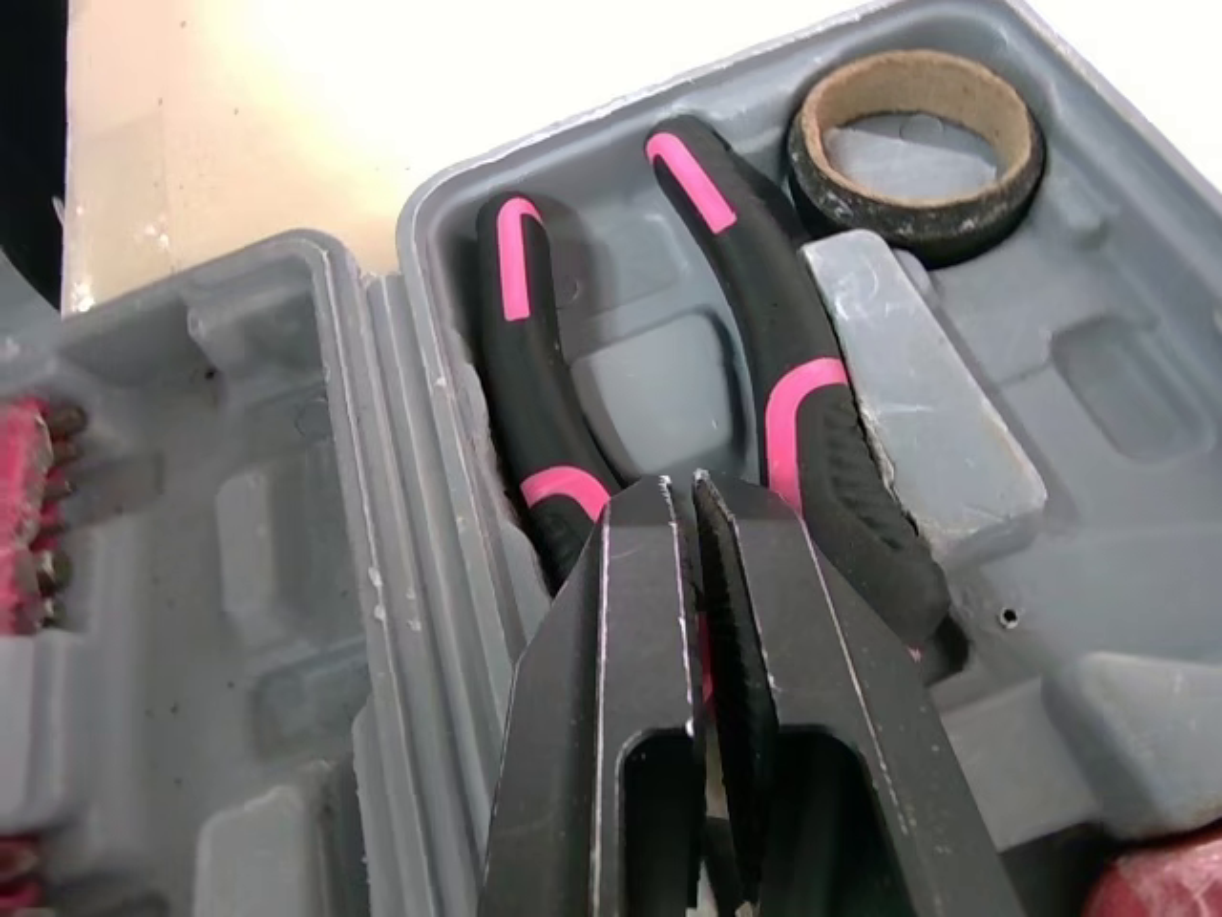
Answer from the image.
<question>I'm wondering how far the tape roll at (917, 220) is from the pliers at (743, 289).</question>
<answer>29 millimeters</answer>
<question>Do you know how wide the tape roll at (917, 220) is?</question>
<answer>40 millimeters</answer>
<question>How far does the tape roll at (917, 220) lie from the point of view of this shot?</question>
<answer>116 millimeters</answer>
